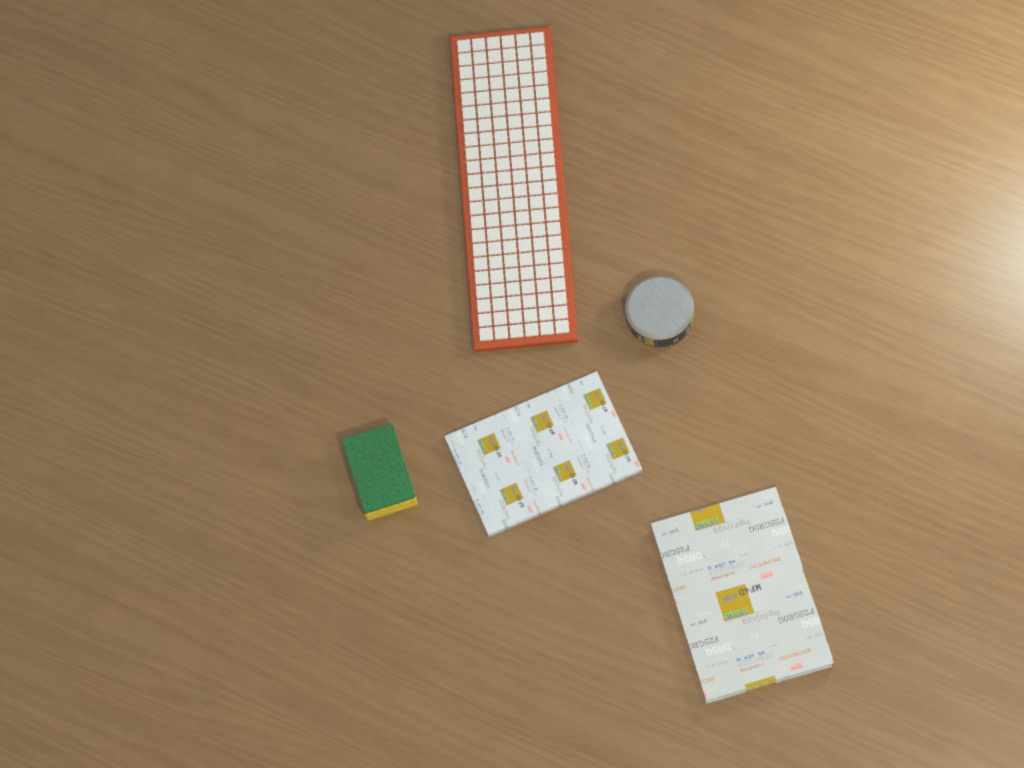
Operator: Please tell me the depth of the surface at x=505, y=79 as seen from the camera.
a. 39 feet
b. 24 feet
c. 15 feet
d. 9 feet
Robot: c. 15 feet
Operator: Need depth of the surface at x=984, y=533 from the camera.
a. 20 feet
b. 9 feet
c. 29 feet
d. 14 feet
Robot: d. 14 feet
Operator: the depth at the keyboard at x=513, y=190?
a. 25 feet
b. 14 feet
c. 72 feet
d. 42 feet
Robot: b. 14 feet
Operator: Estimate depth: the can at x=660, y=311.
a. 28 feet
b. 14 feet
Robot: b. 14 feet
Operator: Depth to the book at x=742, y=595, please.
a. 27 feet
b. 14 feet
Robot: b. 14 feet
Operator: From the camera, how far is the surface at x=417, y=170?
a. 22 feet
b. 35 feet
c. 14 feet
d. 54 feet
Robot: c. 14 feet
